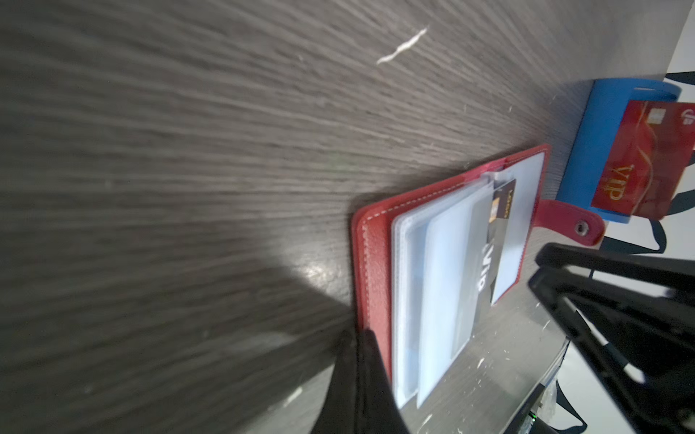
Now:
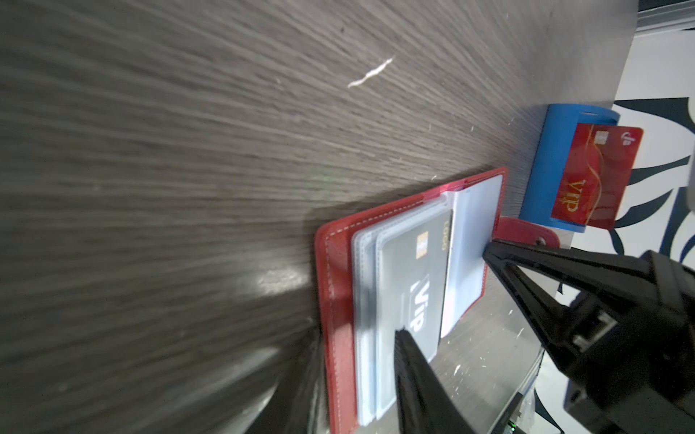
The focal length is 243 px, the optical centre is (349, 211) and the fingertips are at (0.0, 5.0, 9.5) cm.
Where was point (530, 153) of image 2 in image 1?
[571, 135]
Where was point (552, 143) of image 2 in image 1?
[597, 123]
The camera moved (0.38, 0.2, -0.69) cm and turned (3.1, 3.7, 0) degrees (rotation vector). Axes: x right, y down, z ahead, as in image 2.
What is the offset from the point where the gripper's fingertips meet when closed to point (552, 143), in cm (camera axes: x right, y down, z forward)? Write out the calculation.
Match in image 1: (597, 123)
Lens distortion: small, but non-square pixels can throw off triangulation
Estimated depth ≈ 22.0 cm
Right of the camera ≈ 18.4 cm
Down from the camera ≈ -5.8 cm
Offset = (right, down, depth) − fingertips = (18.4, -5.8, 22.0) − (0.0, 5.0, 9.5) = (18.4, -10.8, 12.5) cm
Would the fingertips close on that exact spot? no
